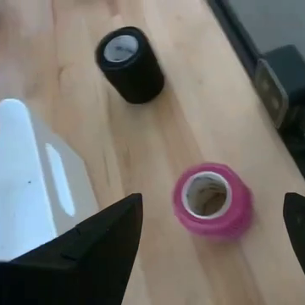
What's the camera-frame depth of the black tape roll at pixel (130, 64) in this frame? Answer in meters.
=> Looks like 0.224 m.
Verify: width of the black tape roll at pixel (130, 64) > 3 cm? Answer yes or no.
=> Yes
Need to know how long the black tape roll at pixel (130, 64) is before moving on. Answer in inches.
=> Around 2.6 in, longest side.
